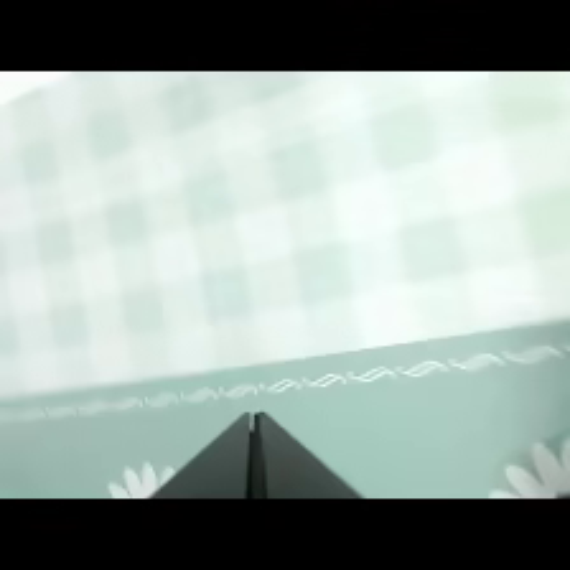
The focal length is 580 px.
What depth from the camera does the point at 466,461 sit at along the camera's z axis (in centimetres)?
40.6

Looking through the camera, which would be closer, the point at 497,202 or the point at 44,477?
the point at 497,202

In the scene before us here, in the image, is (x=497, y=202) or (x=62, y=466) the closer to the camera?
(x=497, y=202)

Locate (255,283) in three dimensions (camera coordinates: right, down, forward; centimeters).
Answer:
(0.7, -2.6, 46.6)

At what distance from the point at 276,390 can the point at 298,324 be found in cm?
5.5

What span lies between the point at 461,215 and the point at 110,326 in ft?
1.000

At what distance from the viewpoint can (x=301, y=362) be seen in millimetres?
451

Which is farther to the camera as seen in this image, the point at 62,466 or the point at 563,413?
the point at 62,466

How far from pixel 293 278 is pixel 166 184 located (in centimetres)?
14.0

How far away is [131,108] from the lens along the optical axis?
50.7cm

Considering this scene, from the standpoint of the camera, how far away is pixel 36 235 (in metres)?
0.549

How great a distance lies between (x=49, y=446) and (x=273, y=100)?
0.370 m

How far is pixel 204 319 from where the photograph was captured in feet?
1.586

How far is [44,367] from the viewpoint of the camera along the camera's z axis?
1.804 ft

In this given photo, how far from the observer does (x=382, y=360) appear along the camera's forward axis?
0.427 metres

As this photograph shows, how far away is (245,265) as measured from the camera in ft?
1.539

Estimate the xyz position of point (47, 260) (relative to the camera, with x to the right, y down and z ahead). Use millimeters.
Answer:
(-187, -52, 546)

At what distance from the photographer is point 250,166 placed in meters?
0.465

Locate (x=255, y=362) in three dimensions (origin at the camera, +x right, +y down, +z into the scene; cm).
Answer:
(0.7, 3.7, 46.6)

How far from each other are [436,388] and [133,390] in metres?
0.254

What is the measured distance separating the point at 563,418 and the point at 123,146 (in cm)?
40.3
